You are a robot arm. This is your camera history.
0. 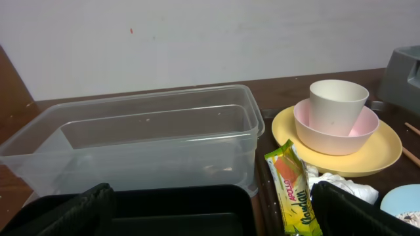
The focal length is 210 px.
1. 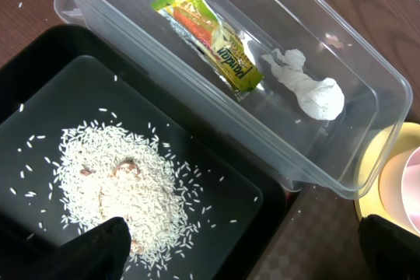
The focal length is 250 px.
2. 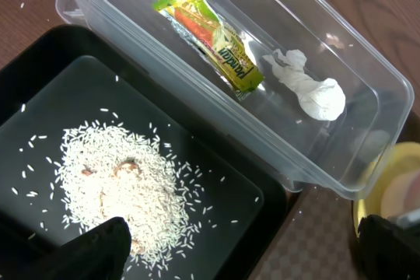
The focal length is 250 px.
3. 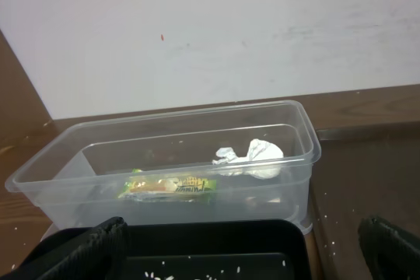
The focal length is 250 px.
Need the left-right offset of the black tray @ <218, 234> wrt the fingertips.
The left-right offset of the black tray @ <218, 234> with respect to the end effector is 2.5cm left.
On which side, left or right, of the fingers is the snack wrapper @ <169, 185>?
The side of the gripper that the snack wrapper @ <169, 185> is on is the left.
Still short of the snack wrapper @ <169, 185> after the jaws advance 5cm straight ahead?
Yes
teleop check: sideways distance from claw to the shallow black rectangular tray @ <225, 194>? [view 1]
Laterally, the shallow black rectangular tray @ <225, 194> lies away from the gripper tips by 1.9cm left.
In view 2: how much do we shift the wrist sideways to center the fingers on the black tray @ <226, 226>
The lateral shift required before the jaws line up with the black tray @ <226, 226> is 1.7cm left.
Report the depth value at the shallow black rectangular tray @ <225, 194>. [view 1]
The shallow black rectangular tray @ <225, 194> sits 28.0cm from the camera.
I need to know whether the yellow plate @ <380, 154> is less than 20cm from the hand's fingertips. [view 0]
No
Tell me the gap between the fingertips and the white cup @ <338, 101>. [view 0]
Distance from the claw tips to the white cup @ <338, 101> is estimated at 25.9cm.
